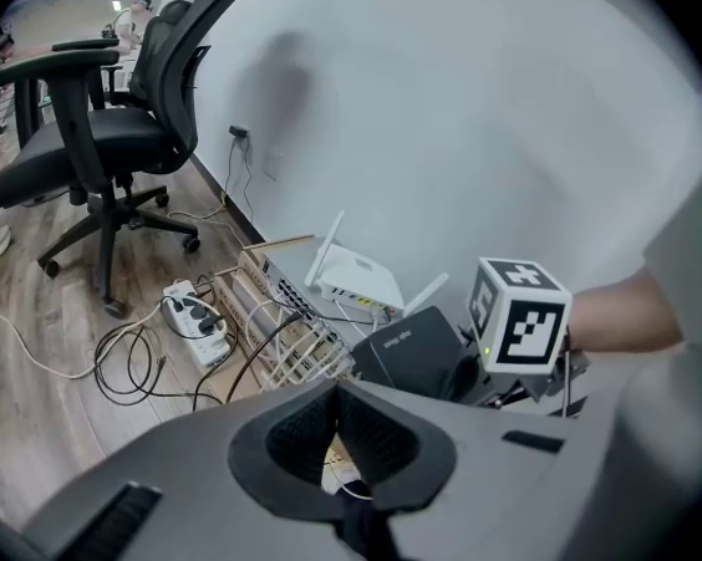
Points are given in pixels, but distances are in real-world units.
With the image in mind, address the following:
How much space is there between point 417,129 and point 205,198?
1.060 m

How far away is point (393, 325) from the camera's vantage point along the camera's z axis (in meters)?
0.275

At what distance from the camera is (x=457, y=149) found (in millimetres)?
314

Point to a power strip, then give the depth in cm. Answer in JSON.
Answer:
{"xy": [193, 324], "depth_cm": 34.5}

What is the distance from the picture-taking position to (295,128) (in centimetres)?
48.0

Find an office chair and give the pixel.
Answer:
(101, 137)

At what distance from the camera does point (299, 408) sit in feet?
0.227

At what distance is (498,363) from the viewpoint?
4.57 inches

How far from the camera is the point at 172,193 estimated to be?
2.335ft

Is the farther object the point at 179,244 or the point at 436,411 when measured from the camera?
the point at 179,244

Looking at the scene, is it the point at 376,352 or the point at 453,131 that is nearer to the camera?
the point at 376,352

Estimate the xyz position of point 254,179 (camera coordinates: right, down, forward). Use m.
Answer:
(-0.381, -0.411, 0.649)

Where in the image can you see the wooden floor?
(13, 381)

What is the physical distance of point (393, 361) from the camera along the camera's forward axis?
22.8 centimetres

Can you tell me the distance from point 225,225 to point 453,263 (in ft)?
3.076

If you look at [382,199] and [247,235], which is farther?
[247,235]

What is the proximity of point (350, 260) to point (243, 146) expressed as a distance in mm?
745

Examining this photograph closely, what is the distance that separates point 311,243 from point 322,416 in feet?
1.124

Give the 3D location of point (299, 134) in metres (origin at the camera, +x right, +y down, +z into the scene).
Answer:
(-0.150, -0.451, 0.483)

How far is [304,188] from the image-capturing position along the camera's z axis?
21.40 inches
